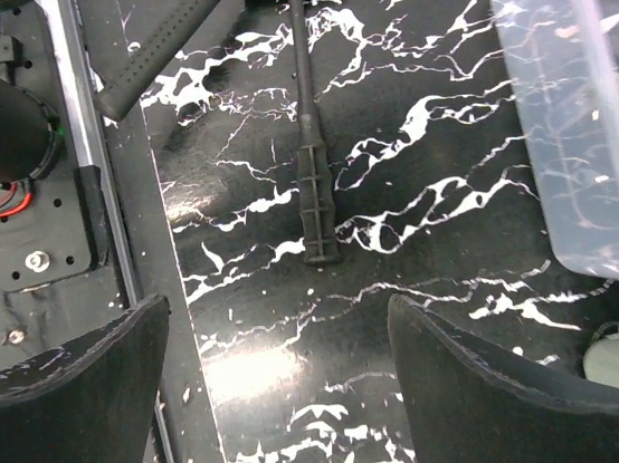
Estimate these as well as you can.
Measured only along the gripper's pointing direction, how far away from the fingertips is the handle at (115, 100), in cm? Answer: 13.9
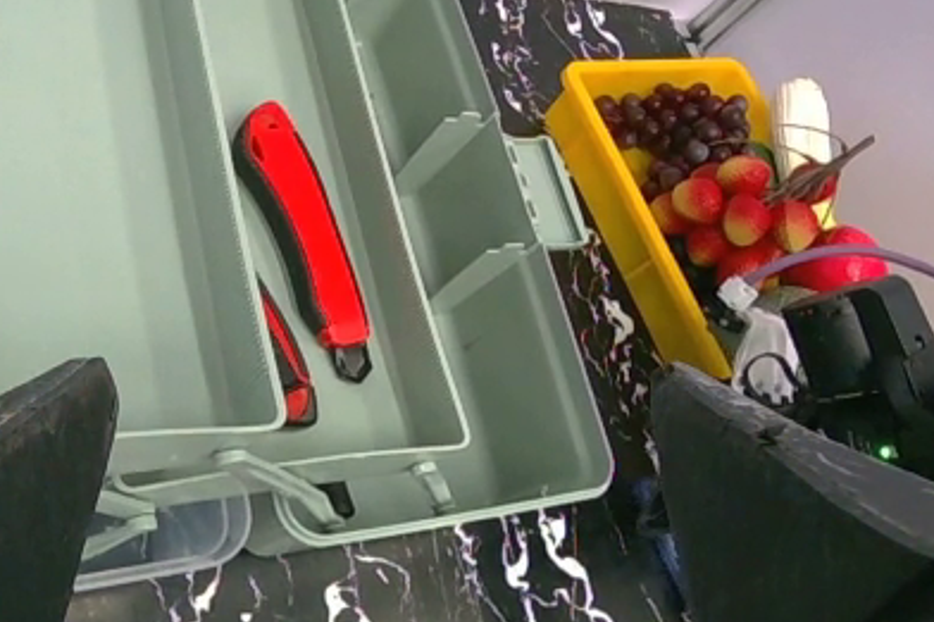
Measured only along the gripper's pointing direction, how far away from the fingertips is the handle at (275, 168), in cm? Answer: 27.5
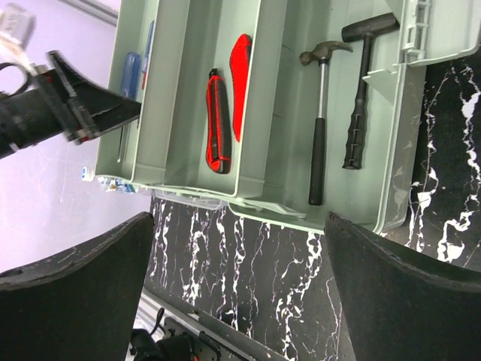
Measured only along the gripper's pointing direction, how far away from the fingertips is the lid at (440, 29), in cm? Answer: 18.6
